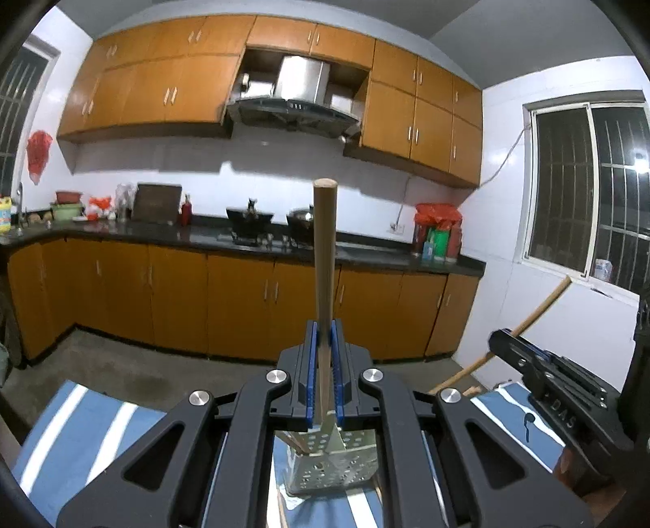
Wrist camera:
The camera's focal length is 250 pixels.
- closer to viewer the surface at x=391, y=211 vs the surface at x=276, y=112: surface at x=276, y=112
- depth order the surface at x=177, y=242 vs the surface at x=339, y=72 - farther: surface at x=339, y=72
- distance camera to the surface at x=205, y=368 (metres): 1.34
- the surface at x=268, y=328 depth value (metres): 1.44
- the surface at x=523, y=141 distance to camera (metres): 1.26
